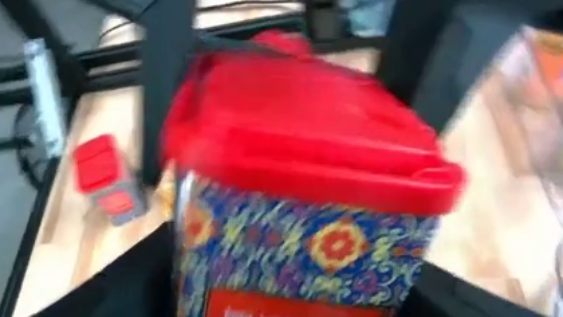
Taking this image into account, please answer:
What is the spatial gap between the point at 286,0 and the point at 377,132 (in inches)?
23.64

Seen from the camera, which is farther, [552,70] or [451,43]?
[552,70]

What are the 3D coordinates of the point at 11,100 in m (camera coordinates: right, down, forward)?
(-0.420, -0.092, 0.632)

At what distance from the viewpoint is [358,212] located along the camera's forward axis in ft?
0.207

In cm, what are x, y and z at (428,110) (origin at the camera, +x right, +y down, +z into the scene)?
(3.0, -1.0, 9.7)

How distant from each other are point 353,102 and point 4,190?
189.9cm

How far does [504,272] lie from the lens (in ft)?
1.269

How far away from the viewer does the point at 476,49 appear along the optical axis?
9.5cm

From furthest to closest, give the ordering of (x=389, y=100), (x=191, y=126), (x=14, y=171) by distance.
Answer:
(x=14, y=171)
(x=389, y=100)
(x=191, y=126)

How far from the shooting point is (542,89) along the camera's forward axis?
44.1cm

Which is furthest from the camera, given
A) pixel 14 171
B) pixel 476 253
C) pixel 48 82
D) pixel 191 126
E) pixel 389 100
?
pixel 14 171

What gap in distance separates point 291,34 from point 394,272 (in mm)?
556

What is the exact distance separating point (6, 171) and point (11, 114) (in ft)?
1.110

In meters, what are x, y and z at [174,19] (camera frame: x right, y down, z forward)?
(-0.021, -0.027, 0.084)

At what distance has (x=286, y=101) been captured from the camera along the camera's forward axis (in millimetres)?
72

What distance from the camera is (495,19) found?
0.310 feet

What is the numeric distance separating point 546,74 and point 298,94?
16.77 inches

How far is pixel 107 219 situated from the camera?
47.9 cm

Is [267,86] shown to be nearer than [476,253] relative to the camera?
Yes

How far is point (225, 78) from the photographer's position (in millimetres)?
79

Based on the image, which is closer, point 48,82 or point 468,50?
point 468,50

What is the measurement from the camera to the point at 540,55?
426 millimetres

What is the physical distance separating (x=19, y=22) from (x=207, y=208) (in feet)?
1.857
